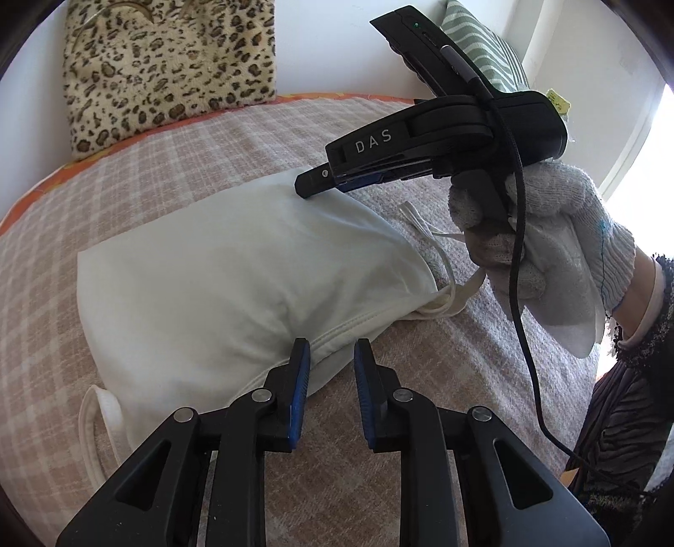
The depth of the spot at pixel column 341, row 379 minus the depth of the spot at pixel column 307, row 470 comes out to 2.9 centimeters.
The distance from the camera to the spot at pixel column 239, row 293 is 11.6 centimeters.
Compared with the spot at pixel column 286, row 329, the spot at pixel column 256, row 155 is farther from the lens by 9.9 centimeters.
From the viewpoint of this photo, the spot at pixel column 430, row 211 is 20.4 centimeters away.
